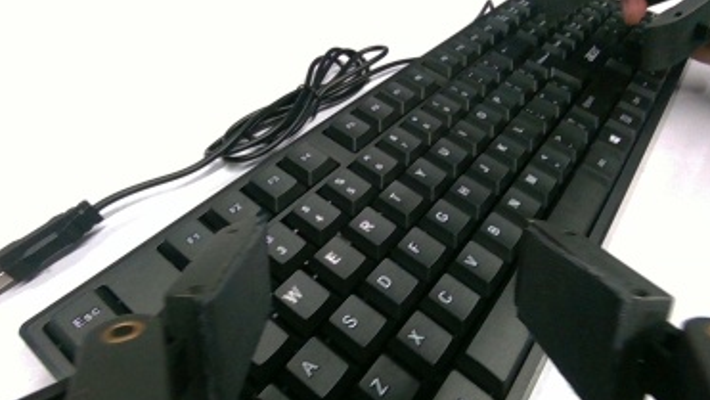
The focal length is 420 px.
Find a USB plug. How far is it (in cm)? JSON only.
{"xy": [27, 255], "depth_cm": 14.2}
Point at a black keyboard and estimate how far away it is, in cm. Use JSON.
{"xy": [494, 138], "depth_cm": 19.6}
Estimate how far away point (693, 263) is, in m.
0.186
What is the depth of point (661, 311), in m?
0.065
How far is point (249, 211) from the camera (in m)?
0.150
